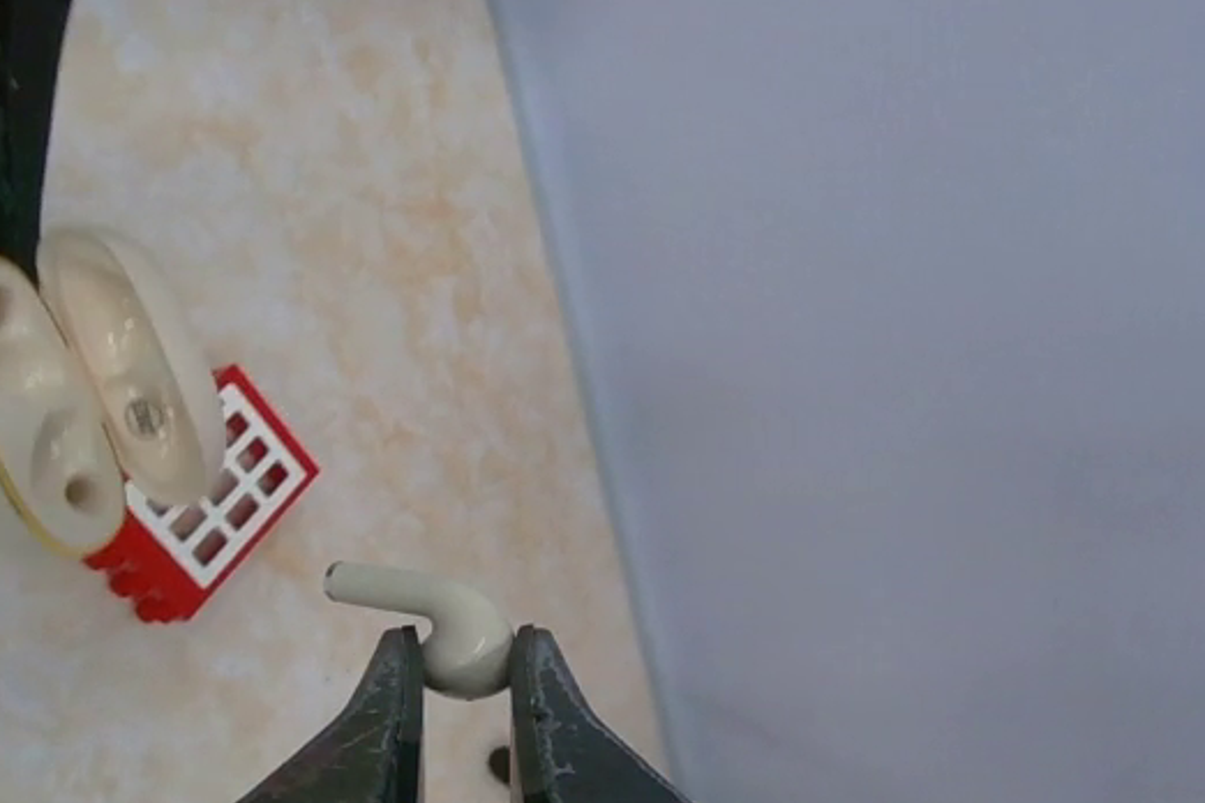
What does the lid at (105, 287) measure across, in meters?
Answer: Around 0.019 m
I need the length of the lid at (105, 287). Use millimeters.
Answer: Around 50 mm
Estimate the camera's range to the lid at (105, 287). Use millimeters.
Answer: Around 168 mm
